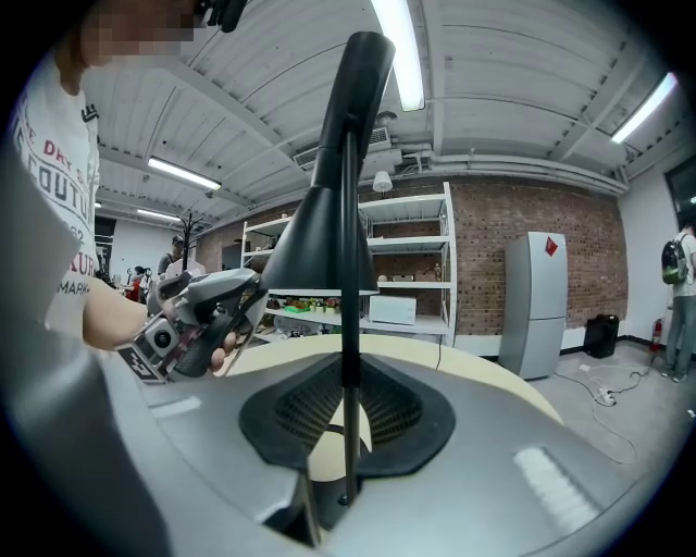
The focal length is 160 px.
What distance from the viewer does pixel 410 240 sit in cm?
148.8

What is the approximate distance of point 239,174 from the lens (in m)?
2.38

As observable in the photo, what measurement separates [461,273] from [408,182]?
1.50m

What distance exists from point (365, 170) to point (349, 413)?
8.210 feet

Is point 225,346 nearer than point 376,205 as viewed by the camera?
Yes

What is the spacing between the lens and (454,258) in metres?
1.31

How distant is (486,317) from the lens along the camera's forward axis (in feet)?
5.65

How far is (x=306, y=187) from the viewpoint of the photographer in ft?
9.89

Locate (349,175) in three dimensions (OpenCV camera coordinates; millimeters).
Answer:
(-1, -71, 108)

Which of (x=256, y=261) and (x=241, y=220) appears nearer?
(x=256, y=261)

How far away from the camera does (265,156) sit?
6.652 ft

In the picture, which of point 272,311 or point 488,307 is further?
point 272,311

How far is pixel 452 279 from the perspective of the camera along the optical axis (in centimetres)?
131.1

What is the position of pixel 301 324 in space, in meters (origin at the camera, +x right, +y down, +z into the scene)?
(-0.788, 0.805, 2.459)

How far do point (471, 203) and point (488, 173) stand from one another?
1.742ft

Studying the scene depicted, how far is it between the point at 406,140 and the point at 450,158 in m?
0.65

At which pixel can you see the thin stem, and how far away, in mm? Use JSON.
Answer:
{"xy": [348, 327], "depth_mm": 106}

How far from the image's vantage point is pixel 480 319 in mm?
1754
